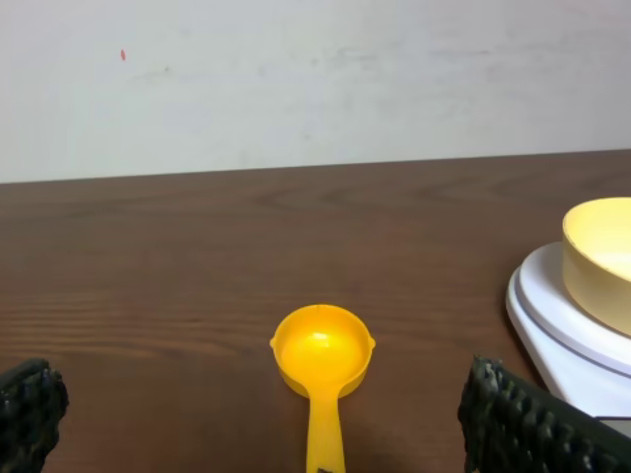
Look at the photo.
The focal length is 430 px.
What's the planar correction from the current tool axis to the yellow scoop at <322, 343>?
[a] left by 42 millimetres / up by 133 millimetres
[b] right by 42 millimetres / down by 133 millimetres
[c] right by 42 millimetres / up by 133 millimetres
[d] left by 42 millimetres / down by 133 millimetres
b
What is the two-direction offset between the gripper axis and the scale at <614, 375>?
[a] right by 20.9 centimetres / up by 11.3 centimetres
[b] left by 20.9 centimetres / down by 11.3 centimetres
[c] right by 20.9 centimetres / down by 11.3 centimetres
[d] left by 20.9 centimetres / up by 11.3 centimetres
c
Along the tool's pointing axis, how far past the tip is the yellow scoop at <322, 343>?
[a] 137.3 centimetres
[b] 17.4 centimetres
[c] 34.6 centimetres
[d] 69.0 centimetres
b
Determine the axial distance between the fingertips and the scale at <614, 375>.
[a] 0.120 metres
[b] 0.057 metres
a
